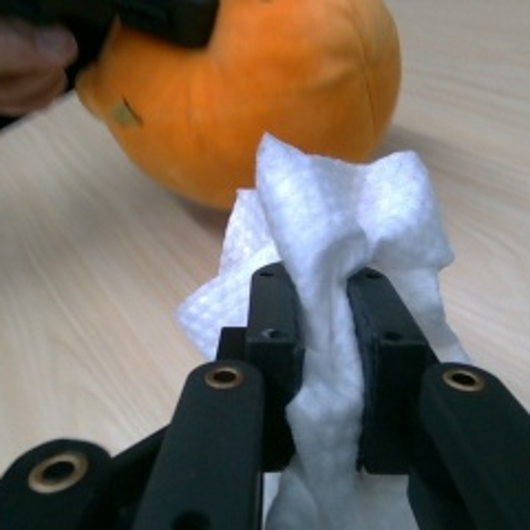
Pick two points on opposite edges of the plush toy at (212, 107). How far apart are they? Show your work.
Physical size: about 13.2 cm
Opposite edges: (110, 131), (400, 63)
Size in pixels = sqrt((400 - 110)^2 + (131 - 63)^2) = 298 px
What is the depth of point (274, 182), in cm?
10.4
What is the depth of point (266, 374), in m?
0.077
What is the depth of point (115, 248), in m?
0.300
